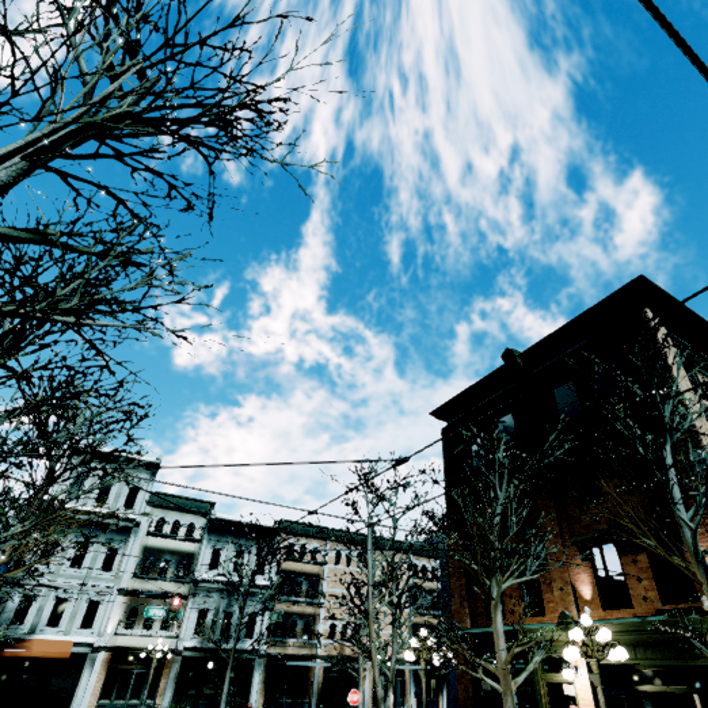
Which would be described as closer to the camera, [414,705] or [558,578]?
[558,578]

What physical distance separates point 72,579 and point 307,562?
14322mm

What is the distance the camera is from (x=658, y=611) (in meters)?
10.9

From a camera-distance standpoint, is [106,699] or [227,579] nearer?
[106,699]

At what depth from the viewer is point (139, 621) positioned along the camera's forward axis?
2602 cm

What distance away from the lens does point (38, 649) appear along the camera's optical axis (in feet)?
73.2

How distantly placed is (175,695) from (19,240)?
1186 inches

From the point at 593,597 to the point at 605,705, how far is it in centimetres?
529

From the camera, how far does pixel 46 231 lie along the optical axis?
16.7 ft

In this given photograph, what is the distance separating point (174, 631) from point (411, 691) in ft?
58.5

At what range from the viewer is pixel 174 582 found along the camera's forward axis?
27776 mm

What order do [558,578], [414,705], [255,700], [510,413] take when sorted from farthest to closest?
[414,705] > [255,700] > [510,413] > [558,578]

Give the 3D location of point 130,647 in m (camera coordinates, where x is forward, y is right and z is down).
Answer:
(24.81, -12.52, 16.83)

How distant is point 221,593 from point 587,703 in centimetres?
2350

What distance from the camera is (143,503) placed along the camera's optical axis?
95.8 feet

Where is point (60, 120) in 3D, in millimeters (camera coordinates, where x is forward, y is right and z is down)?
(3775, -2339, -1861)

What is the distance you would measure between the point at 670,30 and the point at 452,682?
43.0 m

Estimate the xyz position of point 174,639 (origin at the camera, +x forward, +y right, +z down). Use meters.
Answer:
(26.33, -10.75, 17.47)

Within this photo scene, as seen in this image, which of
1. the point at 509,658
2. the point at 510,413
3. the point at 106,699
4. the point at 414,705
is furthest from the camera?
the point at 414,705

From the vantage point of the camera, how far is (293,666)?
93.5ft

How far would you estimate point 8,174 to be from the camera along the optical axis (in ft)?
13.7

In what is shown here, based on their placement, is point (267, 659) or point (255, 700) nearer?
point (255, 700)

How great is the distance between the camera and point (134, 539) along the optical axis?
91.6 ft
